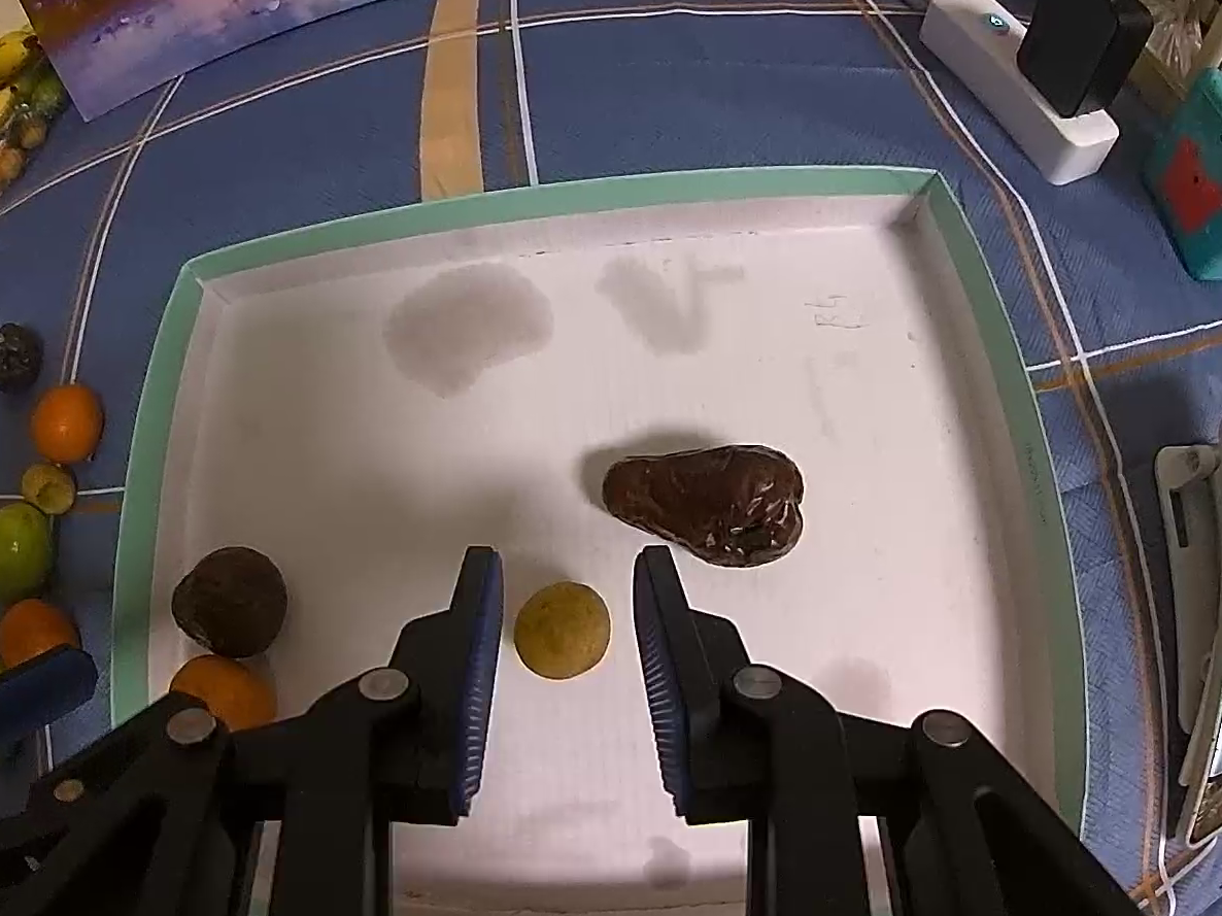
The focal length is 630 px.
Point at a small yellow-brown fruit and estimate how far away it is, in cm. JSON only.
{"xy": [561, 629], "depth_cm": 15.3}
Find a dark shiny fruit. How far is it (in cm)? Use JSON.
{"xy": [708, 502], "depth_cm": 15.6}
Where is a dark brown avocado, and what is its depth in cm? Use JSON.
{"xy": [229, 600], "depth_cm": 16.1}
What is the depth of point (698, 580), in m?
0.17
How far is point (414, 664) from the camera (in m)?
0.08
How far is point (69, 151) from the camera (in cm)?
32.9
